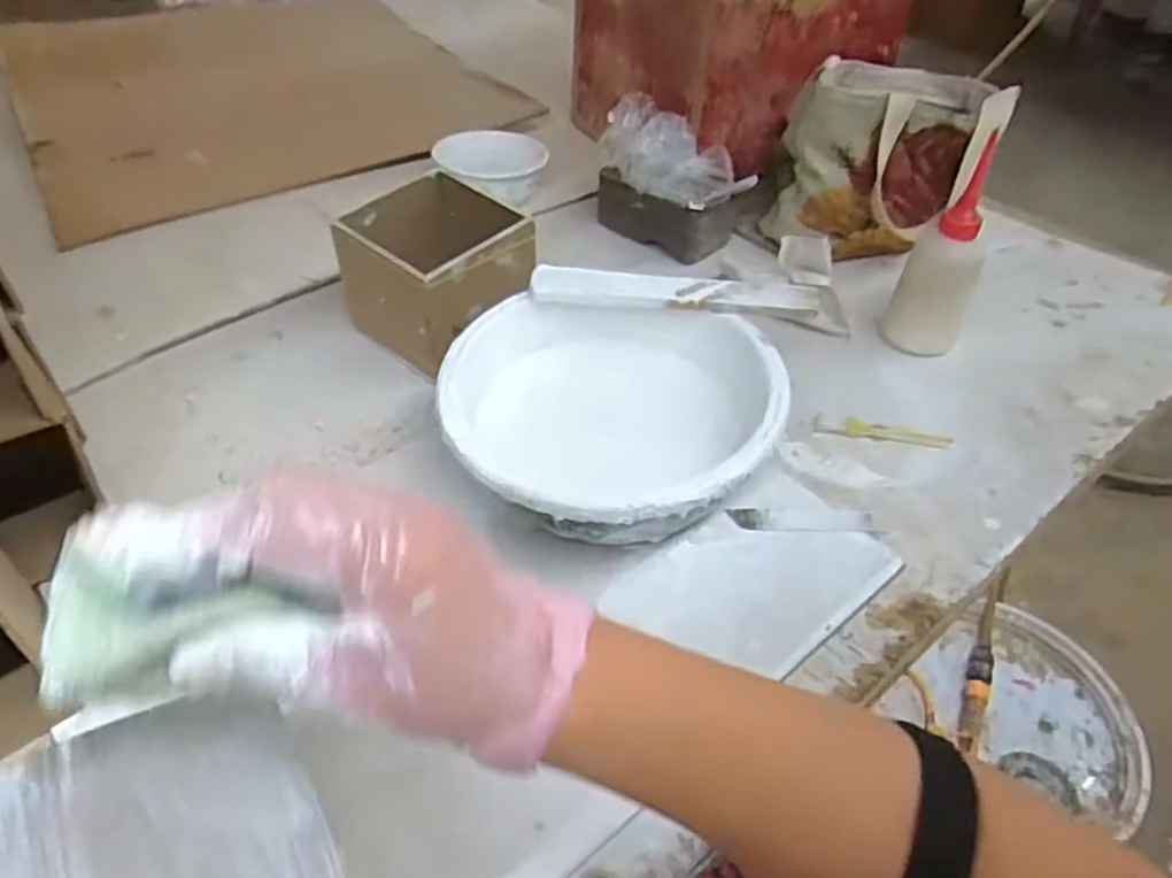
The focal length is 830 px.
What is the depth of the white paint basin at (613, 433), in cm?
55.0
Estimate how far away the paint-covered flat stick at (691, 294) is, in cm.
58.9
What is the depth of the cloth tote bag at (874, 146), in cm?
79.0
